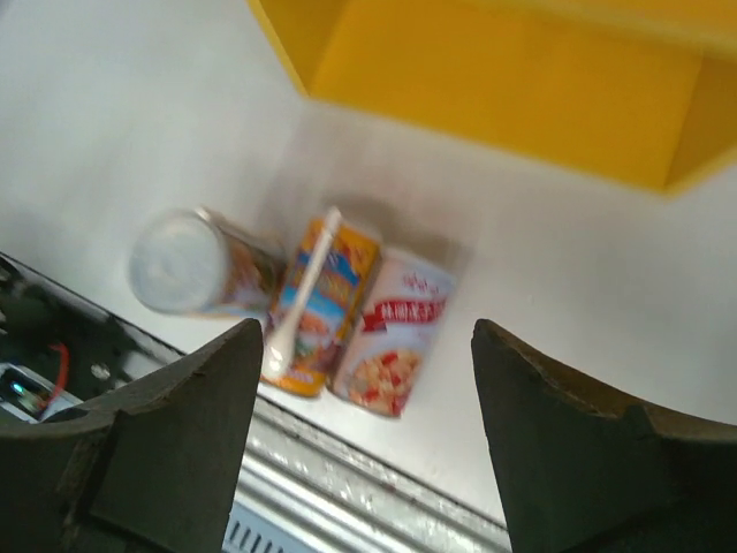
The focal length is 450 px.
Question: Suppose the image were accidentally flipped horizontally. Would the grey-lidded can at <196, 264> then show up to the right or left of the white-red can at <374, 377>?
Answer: Right

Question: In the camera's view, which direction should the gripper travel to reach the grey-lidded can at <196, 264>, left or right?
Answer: Left

